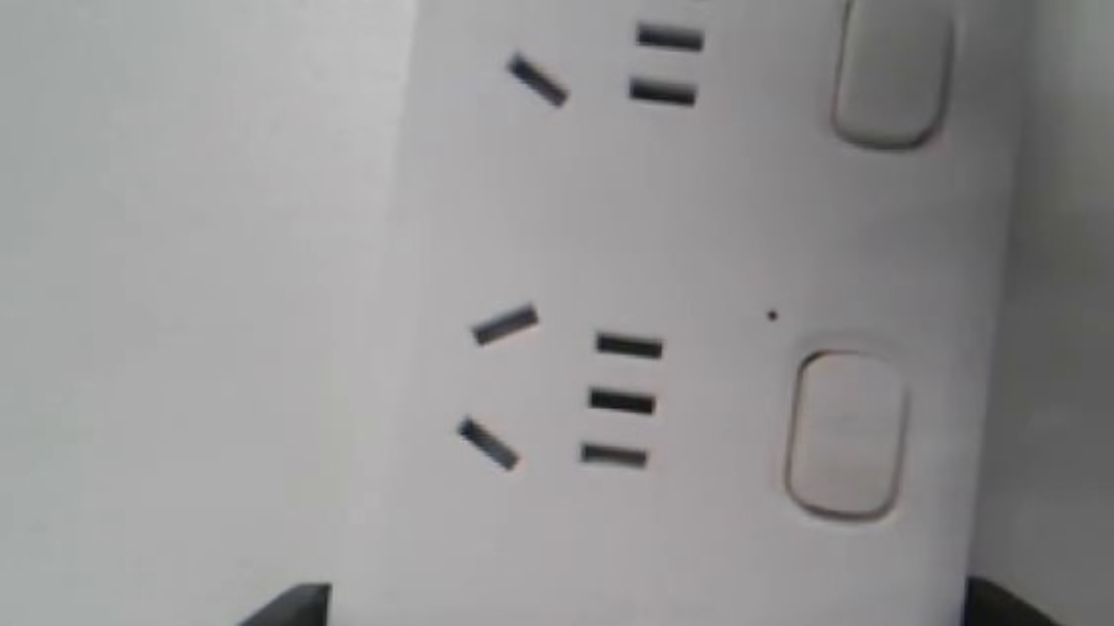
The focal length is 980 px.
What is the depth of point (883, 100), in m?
0.11
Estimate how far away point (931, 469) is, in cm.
11.0
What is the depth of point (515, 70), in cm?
11.5
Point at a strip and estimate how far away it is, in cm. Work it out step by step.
Position in the image: (656, 595)
Opposite edges: (391, 384), (979, 452)
Size in pixels = sqrt((979 - 391)^2 + (452 - 384)^2) = 592 px
Actual size ≈ 6.7 cm
Distance from the camera = focal length * actual size / size in pixels = 980 * 6.7 / 592 = 11.1 cm
